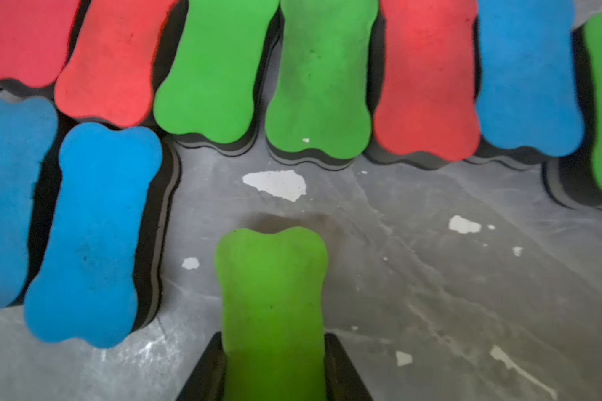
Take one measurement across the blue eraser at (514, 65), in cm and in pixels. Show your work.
Physical size ≈ 3.6 cm
Opposite edges: (481, 66), (573, 65)
Apparent size = √((573 − 481)² + (66 − 65)²) = 92 px
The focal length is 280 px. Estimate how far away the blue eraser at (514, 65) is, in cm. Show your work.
Depth = focal length × physical size ÷ apparent size = 280 × 3.6 ÷ 92 = 11.0 cm
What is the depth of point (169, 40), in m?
0.113
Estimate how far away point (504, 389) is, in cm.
10.5
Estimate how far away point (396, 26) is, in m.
0.110
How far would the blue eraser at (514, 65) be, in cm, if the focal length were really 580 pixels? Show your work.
Depth = focal length × physical size ÷ apparent size = 580 × 3.6 ÷ 92 = 22.7 cm
